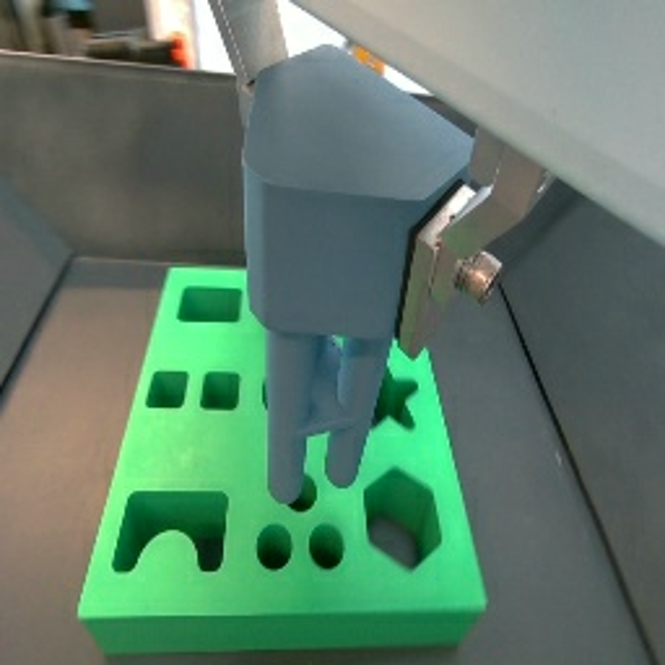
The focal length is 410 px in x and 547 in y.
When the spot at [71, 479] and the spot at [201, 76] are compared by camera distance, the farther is the spot at [201, 76].
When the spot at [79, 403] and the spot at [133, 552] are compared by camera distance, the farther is the spot at [79, 403].
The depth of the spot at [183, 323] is 33.9 centimeters.
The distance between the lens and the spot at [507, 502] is 33.0 centimeters.
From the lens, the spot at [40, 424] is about 32.8 centimeters away.
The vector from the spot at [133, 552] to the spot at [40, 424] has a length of 13.7 centimeters.
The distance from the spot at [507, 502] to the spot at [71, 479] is 34.4 centimeters.
